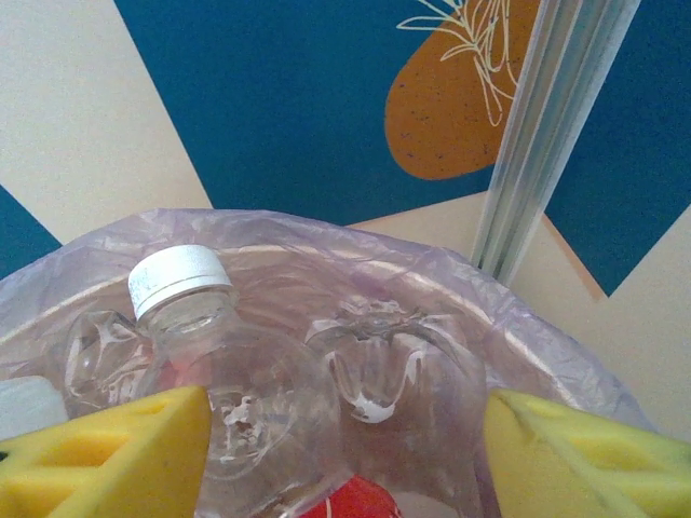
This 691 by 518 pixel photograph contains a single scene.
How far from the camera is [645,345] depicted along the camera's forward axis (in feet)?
1.026

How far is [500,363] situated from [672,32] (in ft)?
0.728

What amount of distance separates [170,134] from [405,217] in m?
0.225

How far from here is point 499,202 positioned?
0.416 metres

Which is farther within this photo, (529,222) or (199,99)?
(529,222)

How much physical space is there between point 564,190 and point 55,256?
362 millimetres

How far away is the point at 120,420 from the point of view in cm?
7.5

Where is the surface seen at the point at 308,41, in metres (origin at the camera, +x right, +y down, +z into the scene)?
(-0.021, -0.132, 0.257)

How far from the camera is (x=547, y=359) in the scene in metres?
0.136

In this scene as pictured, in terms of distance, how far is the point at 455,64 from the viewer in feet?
0.969

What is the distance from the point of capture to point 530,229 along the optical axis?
1.364 ft

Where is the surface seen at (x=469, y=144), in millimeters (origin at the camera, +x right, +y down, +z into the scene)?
(107, -98, 360)

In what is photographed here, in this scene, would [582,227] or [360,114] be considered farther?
[582,227]

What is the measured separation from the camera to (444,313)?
17.1 cm

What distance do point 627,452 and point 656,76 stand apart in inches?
10.62

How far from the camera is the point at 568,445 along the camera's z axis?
0.067 m

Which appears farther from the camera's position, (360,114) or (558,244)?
(558,244)
